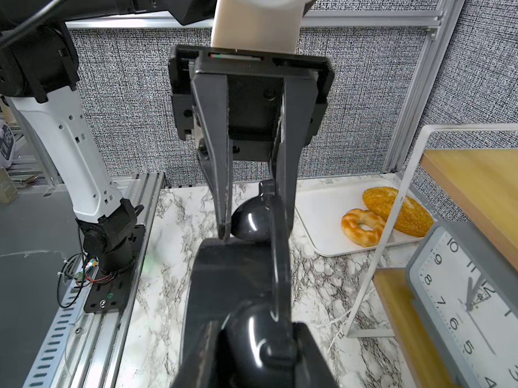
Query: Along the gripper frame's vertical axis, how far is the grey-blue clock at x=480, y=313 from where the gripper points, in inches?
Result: The gripper should go 4.8 inches down.
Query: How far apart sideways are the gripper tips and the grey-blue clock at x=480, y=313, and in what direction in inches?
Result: Should be 8.2 inches right.
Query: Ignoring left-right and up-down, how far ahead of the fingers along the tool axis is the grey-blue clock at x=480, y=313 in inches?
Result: The grey-blue clock at x=480, y=313 is 4.5 inches ahead.
